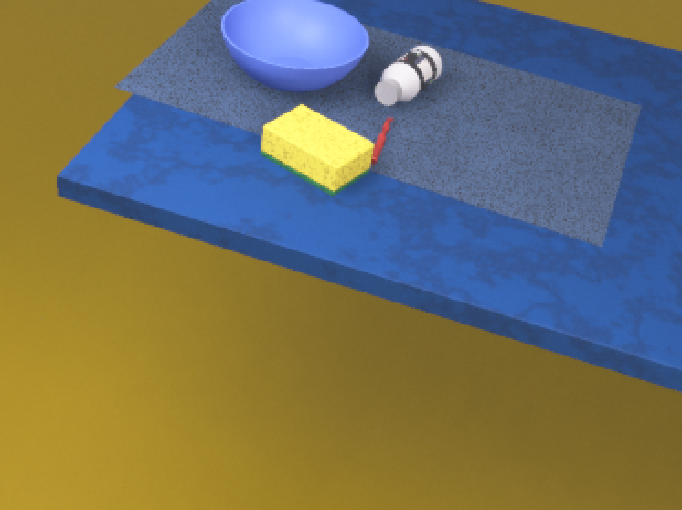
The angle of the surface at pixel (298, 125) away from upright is 90 degrees.
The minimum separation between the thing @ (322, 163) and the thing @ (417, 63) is 11 centimetres.
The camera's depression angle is 39 degrees.
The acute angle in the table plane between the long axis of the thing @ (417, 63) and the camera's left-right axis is 58 degrees.
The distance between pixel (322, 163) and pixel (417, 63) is 24 centimetres.
